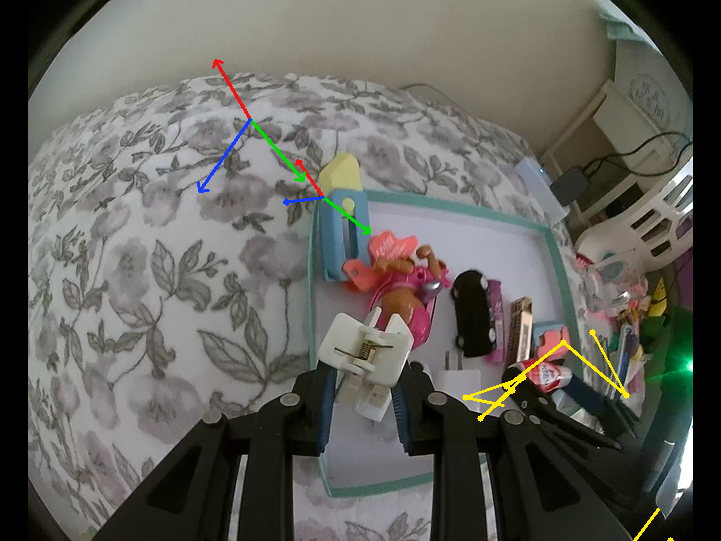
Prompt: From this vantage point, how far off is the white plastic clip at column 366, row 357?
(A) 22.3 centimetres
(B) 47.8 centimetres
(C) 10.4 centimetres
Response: (C)

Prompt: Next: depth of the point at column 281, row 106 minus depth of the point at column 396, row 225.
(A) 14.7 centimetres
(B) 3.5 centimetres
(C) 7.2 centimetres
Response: (B)

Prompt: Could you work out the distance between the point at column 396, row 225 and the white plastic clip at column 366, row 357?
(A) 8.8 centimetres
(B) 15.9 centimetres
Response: (B)

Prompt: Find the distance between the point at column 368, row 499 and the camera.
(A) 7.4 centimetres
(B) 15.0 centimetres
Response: (B)

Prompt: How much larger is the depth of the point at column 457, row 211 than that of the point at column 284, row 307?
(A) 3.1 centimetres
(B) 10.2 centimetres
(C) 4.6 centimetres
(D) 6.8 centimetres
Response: (C)

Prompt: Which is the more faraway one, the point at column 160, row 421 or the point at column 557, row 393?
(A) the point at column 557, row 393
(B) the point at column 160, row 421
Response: (A)

